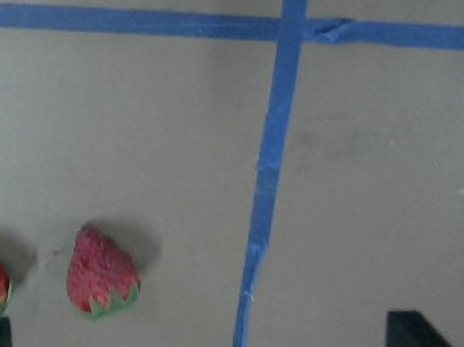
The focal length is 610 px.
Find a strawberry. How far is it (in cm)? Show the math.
Pixel: (103, 283)
Edge pixels: (103, 235), (103, 314)
Apparent size = 314 - 235 = 79 px
True size ~ 3.3 cm
Distance = focal length * true size / apparent size = 610 * 3.3 / 79 = 25.5 cm
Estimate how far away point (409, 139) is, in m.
0.27
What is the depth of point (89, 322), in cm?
29.6
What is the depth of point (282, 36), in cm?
25.1
